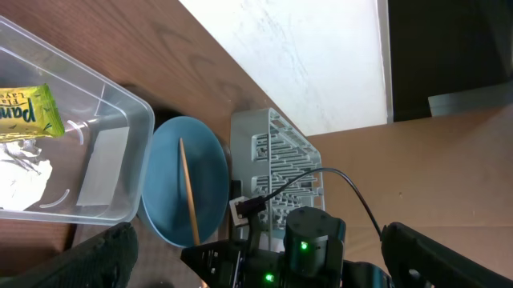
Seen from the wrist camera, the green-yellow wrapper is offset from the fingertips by 20.3 centimetres to the left.
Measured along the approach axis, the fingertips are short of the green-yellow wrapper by 14.6 centimetres.
